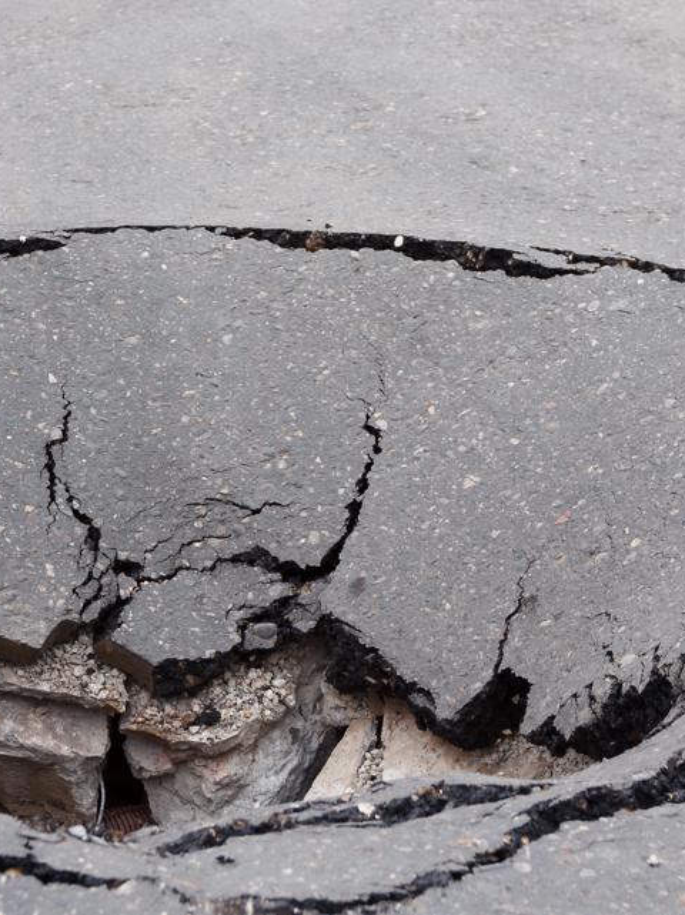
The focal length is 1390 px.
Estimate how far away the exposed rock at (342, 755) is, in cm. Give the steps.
Endpoints: (372, 715), (320, 799)
Physical size: about 26.2 cm
Size in pixels = sqrt((372 - 320)^2 + (799 - 715)^2) = 99 px
Distance = focal length * physical size / size in pixels = 1390 * 26.2 / 99 = 367.9 cm
